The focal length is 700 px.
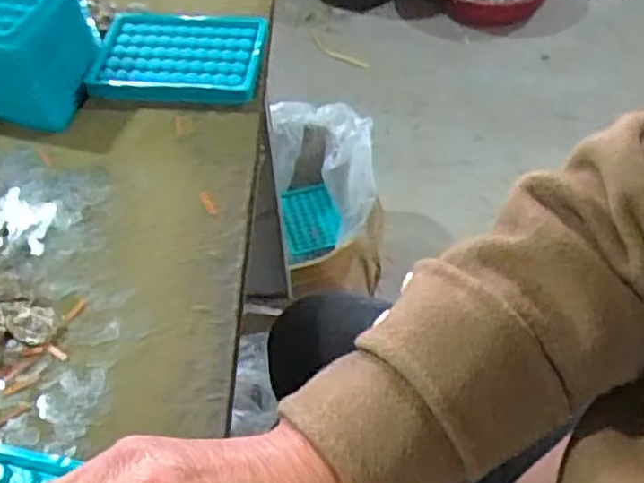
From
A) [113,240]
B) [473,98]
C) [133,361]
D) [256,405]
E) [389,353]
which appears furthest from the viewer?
[473,98]

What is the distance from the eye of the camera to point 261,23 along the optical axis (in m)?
0.576

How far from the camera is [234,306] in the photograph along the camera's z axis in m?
0.427

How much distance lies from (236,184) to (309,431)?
0.260 metres

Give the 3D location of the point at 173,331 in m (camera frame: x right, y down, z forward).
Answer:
(-0.087, 0.053, 0.410)

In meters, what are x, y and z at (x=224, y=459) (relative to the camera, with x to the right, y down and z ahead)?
(-0.034, 0.077, 0.246)

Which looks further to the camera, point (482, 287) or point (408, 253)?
point (408, 253)

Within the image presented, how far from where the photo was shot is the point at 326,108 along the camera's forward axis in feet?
3.667

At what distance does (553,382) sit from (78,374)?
0.843 feet

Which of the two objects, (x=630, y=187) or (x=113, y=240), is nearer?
(x=630, y=187)

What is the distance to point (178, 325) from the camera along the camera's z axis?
16.26 inches

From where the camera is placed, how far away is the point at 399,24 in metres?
1.758

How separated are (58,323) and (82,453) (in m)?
0.086

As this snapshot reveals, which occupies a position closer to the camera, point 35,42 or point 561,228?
point 561,228

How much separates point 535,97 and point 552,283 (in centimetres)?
144.6

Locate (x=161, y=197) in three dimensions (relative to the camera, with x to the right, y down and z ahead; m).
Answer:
(-0.112, -0.030, 0.484)

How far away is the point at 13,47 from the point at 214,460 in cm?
36.4

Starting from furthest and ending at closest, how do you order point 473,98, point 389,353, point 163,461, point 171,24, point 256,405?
point 473,98 > point 256,405 > point 171,24 > point 389,353 > point 163,461

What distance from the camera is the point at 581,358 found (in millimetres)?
292

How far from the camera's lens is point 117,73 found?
551 mm

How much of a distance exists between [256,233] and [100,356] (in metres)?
0.419

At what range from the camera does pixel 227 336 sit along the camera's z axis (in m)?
0.411

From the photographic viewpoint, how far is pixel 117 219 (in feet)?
1.534
